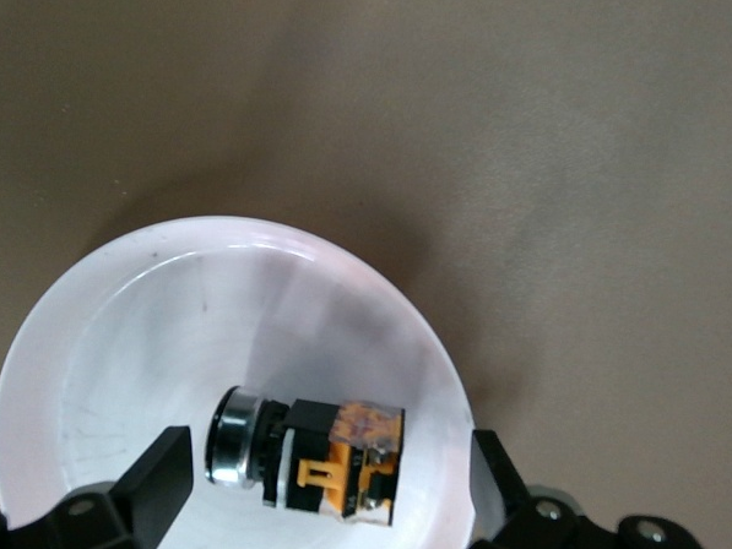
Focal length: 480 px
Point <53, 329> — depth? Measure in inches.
7.0 in
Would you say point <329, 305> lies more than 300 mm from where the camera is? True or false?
false
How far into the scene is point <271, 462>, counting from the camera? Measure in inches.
6.3 in
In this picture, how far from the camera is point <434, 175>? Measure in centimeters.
17.8 cm
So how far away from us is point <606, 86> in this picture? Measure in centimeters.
16.9 cm
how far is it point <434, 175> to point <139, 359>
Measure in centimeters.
13.6 cm
